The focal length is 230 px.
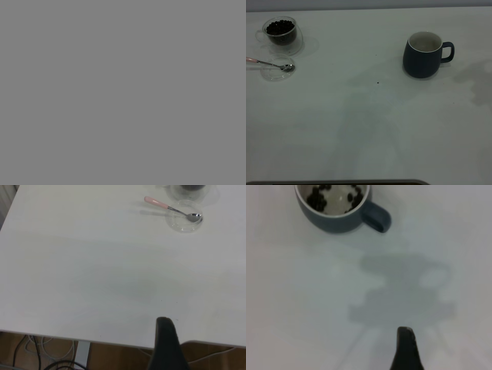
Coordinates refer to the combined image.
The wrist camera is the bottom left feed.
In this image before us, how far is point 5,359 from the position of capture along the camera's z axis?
1246 mm

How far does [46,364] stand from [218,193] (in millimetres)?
1117

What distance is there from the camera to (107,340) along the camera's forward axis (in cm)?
45.1

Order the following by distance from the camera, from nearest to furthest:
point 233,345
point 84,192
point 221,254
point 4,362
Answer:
point 233,345
point 221,254
point 84,192
point 4,362

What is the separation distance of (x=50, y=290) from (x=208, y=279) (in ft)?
1.104

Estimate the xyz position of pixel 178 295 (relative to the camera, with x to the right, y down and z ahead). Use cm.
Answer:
(11.1, 3.1, 49.4)

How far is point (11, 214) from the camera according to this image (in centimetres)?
56.4

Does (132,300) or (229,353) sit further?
(229,353)

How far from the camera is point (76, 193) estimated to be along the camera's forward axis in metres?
0.599

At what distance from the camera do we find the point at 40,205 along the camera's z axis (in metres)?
0.578

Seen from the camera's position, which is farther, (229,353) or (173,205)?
(229,353)

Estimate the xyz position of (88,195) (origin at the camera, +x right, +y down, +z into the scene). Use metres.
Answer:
(-0.093, -0.212, 0.597)

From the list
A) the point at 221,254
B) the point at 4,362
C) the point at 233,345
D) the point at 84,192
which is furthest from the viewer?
the point at 4,362

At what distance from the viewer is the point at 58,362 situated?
4.057ft

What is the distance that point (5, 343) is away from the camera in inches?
50.34

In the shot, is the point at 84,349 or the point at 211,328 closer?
the point at 211,328

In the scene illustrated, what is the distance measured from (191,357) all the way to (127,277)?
928mm

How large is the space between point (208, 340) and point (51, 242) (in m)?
0.392

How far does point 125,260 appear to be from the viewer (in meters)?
0.524

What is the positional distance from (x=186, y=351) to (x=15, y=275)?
1.031 m

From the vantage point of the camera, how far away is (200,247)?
21.44 inches

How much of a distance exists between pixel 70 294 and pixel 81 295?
0.023 meters

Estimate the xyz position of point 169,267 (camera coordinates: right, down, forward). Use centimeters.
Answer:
(9.6, -2.9, 52.1)
